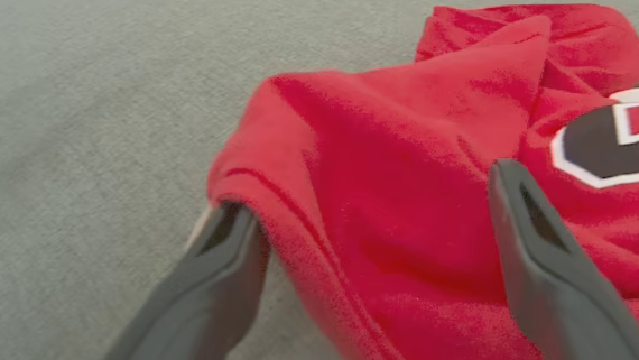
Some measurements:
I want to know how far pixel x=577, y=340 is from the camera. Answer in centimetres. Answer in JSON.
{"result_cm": 7.0}
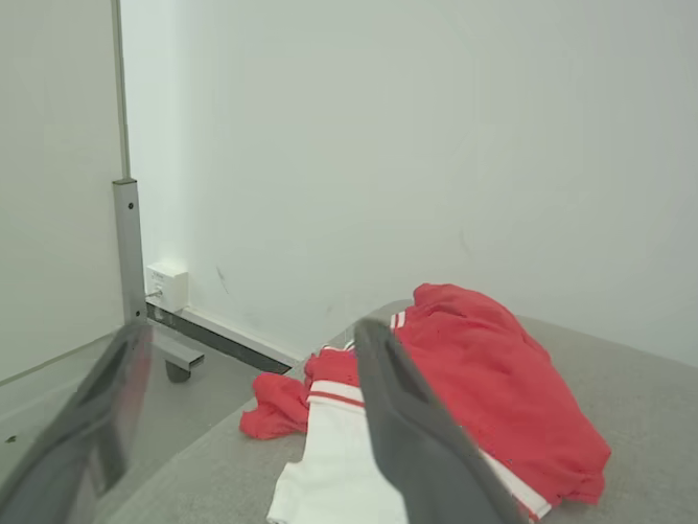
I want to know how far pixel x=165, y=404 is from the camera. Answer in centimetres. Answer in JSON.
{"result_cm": 86.5}
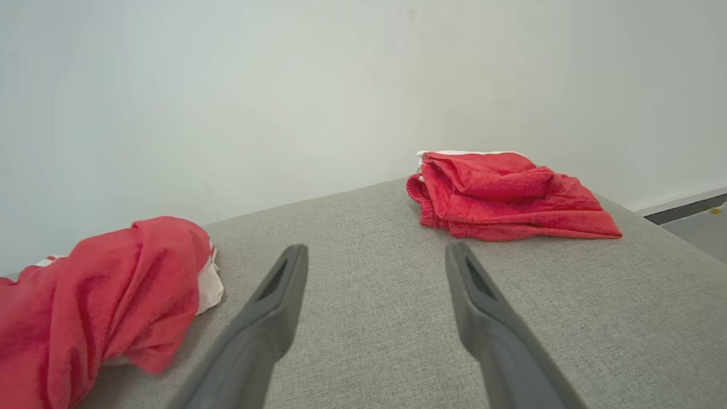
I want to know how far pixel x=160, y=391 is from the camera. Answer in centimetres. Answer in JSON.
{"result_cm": 21.5}
